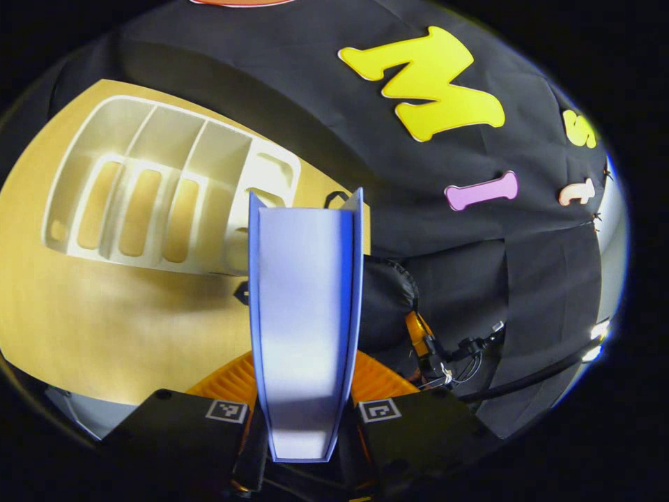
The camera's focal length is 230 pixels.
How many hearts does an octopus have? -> An octopus has three hearts.
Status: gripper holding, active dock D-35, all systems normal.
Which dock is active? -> The active dock is D-35.
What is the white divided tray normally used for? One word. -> Organizing
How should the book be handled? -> Grip it firmly by both covers so it doesn't fall open, but avoid squeezing hard enough to bend them.
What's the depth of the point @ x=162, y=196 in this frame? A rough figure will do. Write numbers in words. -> eleven inches
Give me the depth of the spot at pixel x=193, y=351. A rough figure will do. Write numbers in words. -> twelve inches
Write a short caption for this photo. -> A gripper holds a blue-covered book near a table with a white divided tray.
